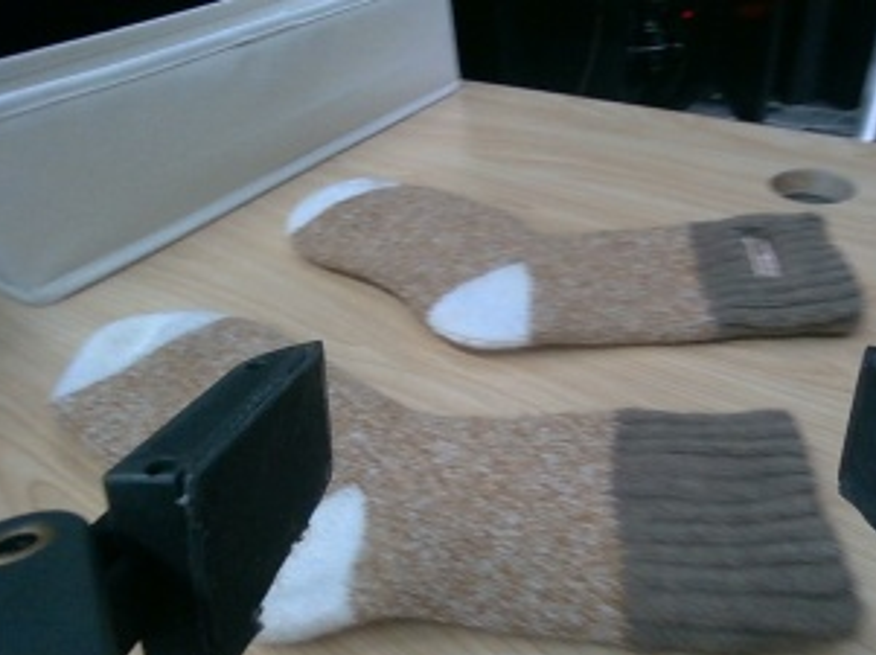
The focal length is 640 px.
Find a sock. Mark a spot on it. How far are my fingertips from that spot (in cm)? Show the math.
Where the fingertips would meet: pixel (572, 385), depth ~ 11.2 cm
Sock: pixel (507, 286), depth ~ 31.0 cm
Forward = object depth - fingertip depth = 31.0 - 11.2 = 19.8 cm
Right of the fingertips ~ -1.6 cm
Down from the fingertips ~ -3.7 cm
Total distance = sqrt(forward**2 + right**2 + down**2) = sqrt(19.8**2 + (-1.6)**2 + (-3.7)**2) = 20.2 cm
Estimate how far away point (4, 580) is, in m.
0.05
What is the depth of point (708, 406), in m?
0.26
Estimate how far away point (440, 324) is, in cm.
29.2
